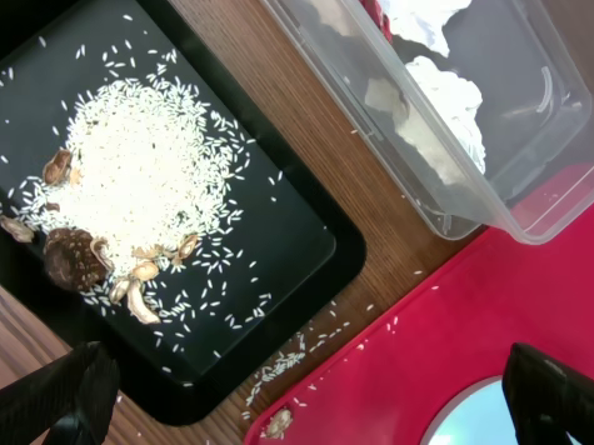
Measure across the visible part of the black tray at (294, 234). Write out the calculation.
Physical span ≈ 19.2 cm
Edges: (3, 286), (229, 75)
Span in the image = sqrt((229 - 3)^2 + (286 - 75)^2) = 309 px
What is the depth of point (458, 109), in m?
0.32
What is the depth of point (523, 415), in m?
0.09
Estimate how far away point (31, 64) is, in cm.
26.4
